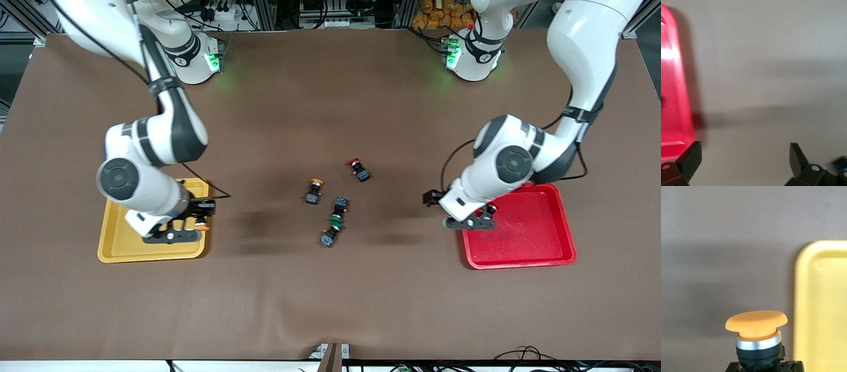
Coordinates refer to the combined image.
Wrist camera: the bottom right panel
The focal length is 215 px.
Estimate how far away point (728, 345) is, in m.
0.335
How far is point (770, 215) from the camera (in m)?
0.293
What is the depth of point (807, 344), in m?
0.327
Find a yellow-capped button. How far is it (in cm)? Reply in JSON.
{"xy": [756, 326], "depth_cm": 12.8}
